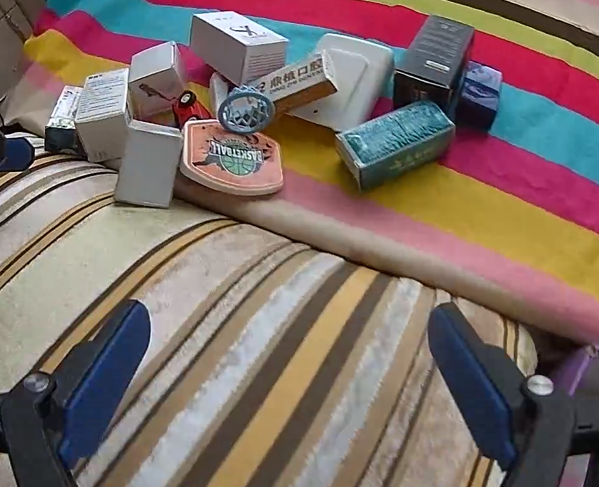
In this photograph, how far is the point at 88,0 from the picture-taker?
0.373 metres

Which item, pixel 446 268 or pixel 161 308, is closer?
pixel 161 308

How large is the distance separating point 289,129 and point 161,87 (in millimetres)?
107

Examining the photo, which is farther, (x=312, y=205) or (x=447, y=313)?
(x=312, y=205)

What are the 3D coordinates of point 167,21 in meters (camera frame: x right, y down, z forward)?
(-0.147, -0.244, 0.362)

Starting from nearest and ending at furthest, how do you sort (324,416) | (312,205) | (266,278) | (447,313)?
1. (447,313)
2. (324,416)
3. (266,278)
4. (312,205)

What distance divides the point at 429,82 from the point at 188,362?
0.207 meters

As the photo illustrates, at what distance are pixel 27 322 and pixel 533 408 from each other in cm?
18.8

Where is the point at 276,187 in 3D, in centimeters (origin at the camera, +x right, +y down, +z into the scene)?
(-1.4, -3.4, 23.4)

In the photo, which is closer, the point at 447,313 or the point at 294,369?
the point at 447,313

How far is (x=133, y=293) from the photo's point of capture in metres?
0.158

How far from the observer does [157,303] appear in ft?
0.507

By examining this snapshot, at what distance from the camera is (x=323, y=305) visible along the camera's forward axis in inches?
6.37

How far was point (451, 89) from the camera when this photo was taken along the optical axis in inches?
8.70

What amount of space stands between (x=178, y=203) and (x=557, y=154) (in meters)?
0.261

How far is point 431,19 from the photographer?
245 millimetres

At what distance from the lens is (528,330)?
190 mm

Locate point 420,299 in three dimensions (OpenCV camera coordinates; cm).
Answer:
(5.8, 2.8, 17.9)

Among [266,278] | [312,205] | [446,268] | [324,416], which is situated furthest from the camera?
[312,205]

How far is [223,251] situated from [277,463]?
0.103 m

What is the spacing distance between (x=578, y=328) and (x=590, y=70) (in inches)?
9.78

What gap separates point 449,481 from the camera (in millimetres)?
115

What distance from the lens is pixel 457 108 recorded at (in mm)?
238
